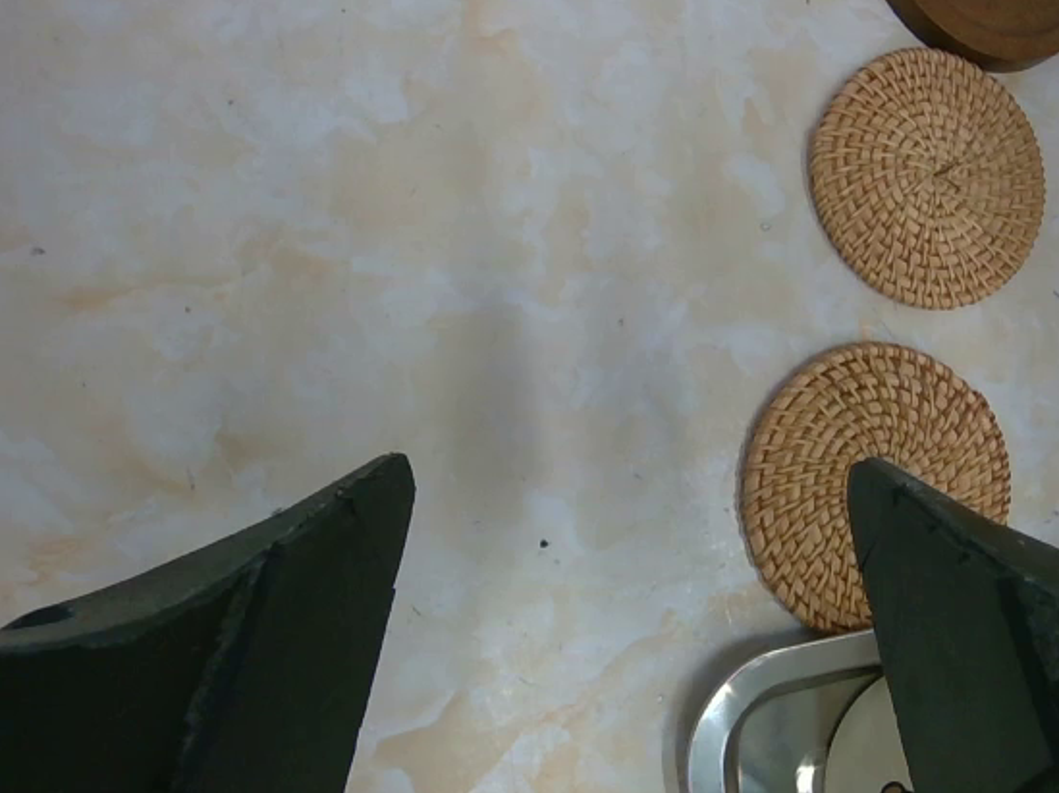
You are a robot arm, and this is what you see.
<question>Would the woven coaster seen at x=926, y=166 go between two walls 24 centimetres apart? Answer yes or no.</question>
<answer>Yes</answer>
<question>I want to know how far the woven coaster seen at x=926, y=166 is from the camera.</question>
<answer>Close to 27.7 centimetres.</answer>
